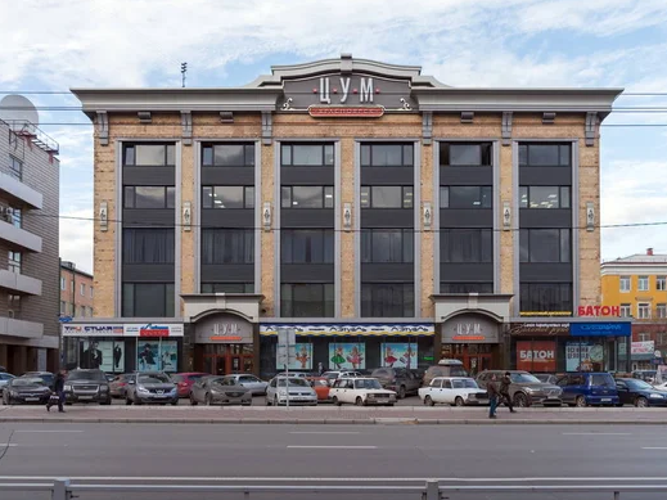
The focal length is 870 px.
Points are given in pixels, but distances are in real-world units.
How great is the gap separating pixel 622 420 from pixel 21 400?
23.7m

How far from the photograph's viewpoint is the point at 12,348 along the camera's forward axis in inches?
2627

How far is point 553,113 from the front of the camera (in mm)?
53121

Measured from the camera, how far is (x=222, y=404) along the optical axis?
3552 cm

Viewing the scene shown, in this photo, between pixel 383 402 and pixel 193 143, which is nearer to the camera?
pixel 383 402

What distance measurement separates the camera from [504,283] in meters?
52.9

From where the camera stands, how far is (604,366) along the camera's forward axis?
52.6 metres

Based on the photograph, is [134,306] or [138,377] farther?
[134,306]

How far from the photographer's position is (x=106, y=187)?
175 feet

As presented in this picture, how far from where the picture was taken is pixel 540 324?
170 feet

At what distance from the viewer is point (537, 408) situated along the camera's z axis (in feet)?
110

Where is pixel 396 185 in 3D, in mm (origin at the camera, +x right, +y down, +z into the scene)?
(3913, -3992, 53769)

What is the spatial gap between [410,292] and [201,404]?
19.5 m

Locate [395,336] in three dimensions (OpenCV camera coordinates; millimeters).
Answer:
(3726, 5199, 52280)

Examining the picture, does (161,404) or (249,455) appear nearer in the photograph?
(249,455)

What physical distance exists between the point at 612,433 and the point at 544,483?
11.1 metres

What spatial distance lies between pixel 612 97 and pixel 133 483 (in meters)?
46.5

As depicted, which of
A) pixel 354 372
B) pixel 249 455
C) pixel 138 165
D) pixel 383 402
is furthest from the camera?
pixel 138 165

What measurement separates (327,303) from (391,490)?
45.4m

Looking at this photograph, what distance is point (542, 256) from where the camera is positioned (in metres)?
53.4

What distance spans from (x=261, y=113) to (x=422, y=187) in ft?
35.7

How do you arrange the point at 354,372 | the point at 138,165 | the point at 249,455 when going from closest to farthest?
the point at 249,455, the point at 354,372, the point at 138,165

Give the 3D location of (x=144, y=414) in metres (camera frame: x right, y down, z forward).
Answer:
(-6.12, 5.33, 28.24)
